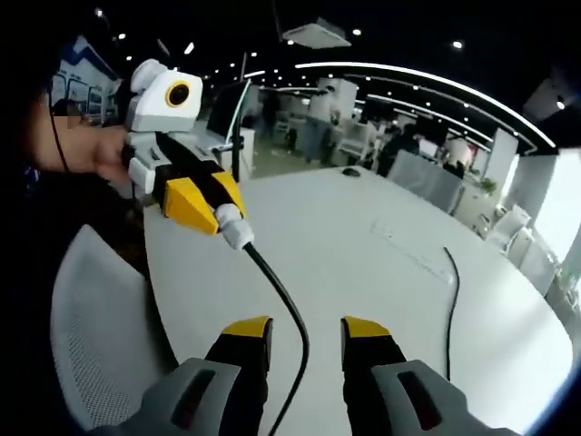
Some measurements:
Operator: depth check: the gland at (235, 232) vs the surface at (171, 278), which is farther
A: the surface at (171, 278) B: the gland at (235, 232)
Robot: A
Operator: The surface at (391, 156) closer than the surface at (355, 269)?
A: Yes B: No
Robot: B
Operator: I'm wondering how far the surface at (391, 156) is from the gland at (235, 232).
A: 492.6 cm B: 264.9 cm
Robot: B
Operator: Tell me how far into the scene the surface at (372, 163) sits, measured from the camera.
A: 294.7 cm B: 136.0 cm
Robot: A
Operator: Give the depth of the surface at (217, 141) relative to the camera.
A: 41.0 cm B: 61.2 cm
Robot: B
